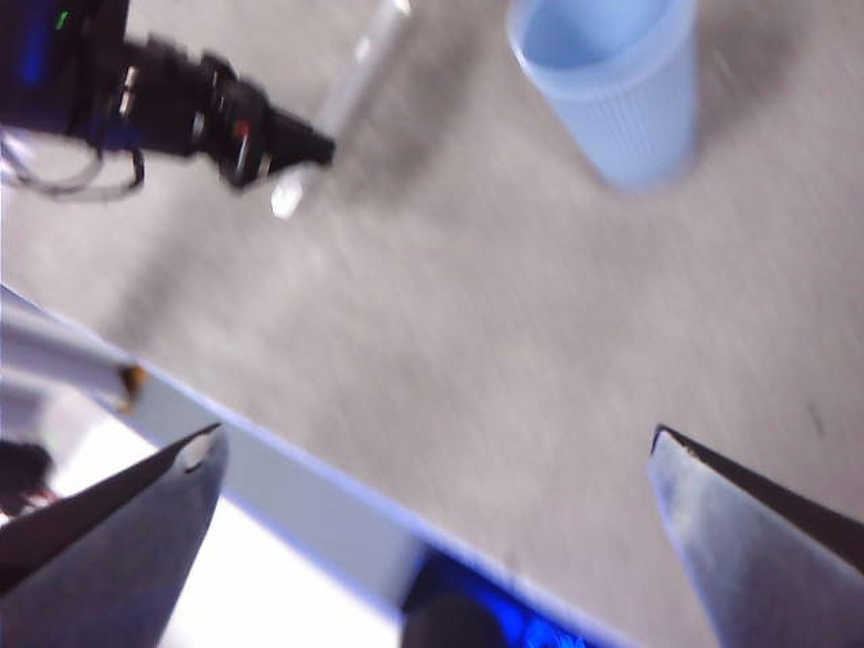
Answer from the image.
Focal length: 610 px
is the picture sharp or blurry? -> blurry, like motion blur
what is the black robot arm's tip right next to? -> it's right next to a thin, clear-looking stick on the table.
In the image from the wrist camera, what shift lines the gripper up on the cup near (616, 85) (cm)? Use signs: + is right and down. -> (7.4, -7.2)
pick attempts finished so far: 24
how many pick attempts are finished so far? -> 24 pick attempts
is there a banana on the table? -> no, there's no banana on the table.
